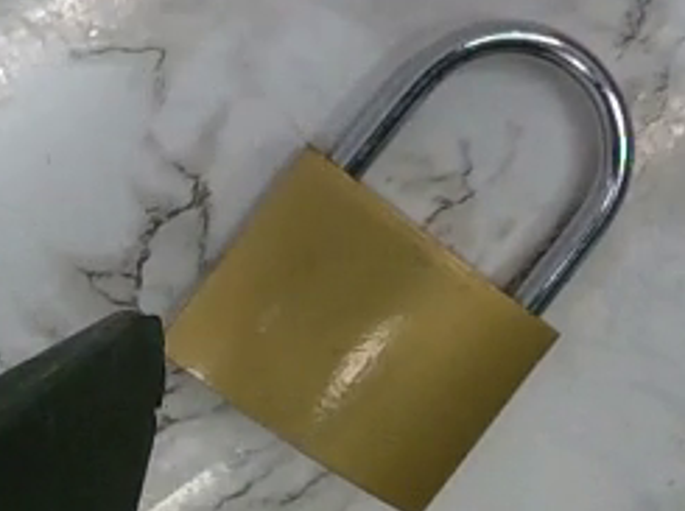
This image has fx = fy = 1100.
Question: Could you tell me whether the padlock at (342,328) would fit into a gap 3 centimeters wide?
Answer: no

Question: how long is the padlock at (342,328) actually, not in the image
Tell me briefly.
Answer: close to 10.1 centimeters

Question: Give the depth of the padlock at (342,328) relative to the camera. Tell me briefly.
Answer: Estimated at 21.5 centimeters.

